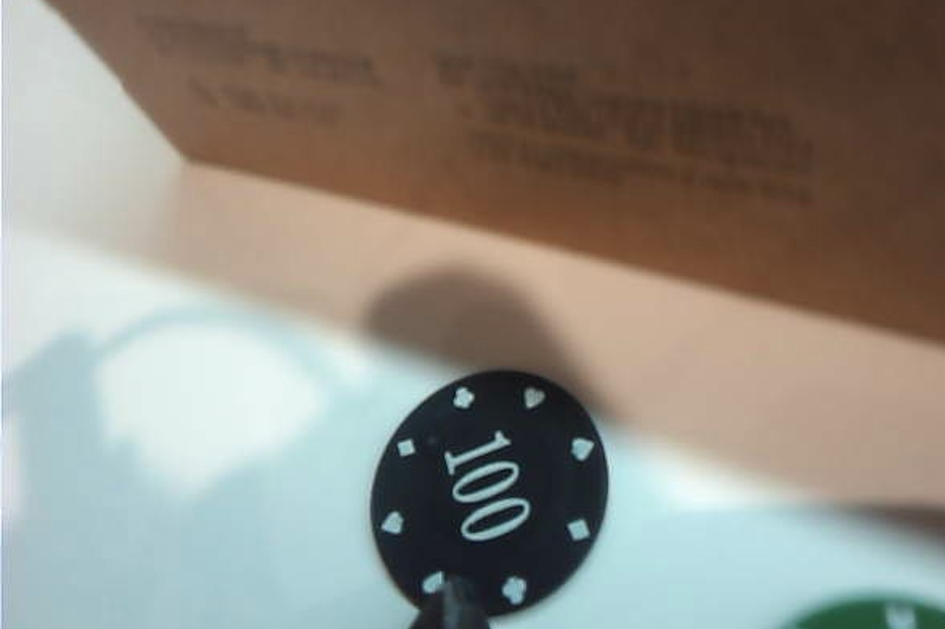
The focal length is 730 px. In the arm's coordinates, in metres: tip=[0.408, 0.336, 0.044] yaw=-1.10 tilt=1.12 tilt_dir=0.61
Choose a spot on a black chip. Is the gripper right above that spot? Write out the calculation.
Black chip: at (490, 491)
Going straight down, the gripper lands at: (480, 610)
Error right in the picture: about 0.001 m
Error up in the picture: about 0.017 m
Picture right, in the arm's axes = (cos(yaw), sin(yaw)) = (cos(-1.10), sin(-1.10)) = (0.454, -0.891)
Picture up, in the arm's axes = (-sin(yaw), cos(yaw)) = (0.891, 0.454)
Move = error right * picture right + error up * picture up = 0.001 * (0.454, -0.891) + 0.017 * (0.891, 0.454) = (0.016, 0.007) m
Target = tip + move = (0.408, 0.336) + (0.016, 0.007) = (0.424, 0.343) m
Length of the move = sqrt(0.016^2 + 0.007^2) = 0.017 m
Lined up (within 0.02 m)? 0.017 < 0.02, so yes
